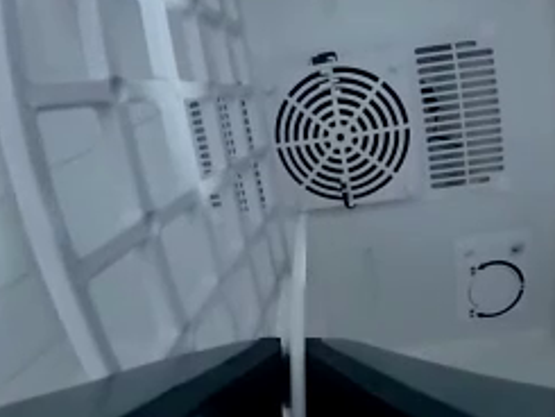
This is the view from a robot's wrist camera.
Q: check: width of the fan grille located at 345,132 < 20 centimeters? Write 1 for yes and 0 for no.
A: 1
